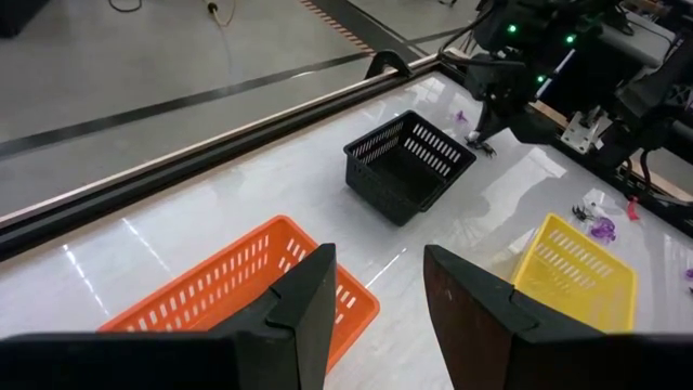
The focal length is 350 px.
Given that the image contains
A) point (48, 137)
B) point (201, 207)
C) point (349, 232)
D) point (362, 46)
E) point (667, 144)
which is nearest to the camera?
point (201, 207)

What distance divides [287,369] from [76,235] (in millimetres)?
321

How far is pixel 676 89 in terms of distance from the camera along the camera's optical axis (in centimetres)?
52.3

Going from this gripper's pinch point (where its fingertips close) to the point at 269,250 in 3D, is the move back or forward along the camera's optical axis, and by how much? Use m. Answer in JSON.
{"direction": "forward", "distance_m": 0.191}

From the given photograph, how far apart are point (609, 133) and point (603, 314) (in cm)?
39.7

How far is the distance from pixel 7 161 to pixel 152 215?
145.1 cm

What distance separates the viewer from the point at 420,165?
0.48 m

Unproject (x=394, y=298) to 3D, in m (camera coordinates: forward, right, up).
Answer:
(0.339, 0.044, -0.096)

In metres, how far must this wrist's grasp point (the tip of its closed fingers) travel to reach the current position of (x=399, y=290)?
0.25

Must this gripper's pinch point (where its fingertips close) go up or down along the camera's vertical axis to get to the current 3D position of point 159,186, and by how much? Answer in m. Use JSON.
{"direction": "up", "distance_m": 0.031}

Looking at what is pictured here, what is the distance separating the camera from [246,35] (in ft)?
8.07

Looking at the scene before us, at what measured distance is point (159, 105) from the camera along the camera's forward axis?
173.4 cm

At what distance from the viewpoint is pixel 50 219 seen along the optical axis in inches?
10.94

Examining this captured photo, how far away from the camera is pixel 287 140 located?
448 millimetres

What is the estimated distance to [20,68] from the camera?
1637 millimetres

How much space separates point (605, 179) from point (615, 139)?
7.2 cm

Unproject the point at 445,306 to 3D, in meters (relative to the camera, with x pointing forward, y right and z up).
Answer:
(0.088, 0.024, -0.027)

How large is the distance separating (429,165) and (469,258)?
145 mm

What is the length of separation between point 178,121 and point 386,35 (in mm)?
2219

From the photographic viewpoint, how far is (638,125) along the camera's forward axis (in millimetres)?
561

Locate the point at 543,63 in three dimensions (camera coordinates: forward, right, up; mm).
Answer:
(456, 254, 177)

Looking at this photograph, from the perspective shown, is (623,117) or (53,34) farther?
(53,34)

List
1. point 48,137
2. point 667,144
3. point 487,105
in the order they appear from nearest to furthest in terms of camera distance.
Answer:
1. point 487,105
2. point 667,144
3. point 48,137

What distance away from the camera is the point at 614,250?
498 millimetres

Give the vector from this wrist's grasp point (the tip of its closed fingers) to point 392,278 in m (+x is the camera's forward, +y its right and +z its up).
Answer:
(0.244, 0.033, -0.062)

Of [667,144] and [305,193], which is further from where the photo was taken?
[667,144]

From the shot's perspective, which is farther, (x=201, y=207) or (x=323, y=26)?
(x=323, y=26)
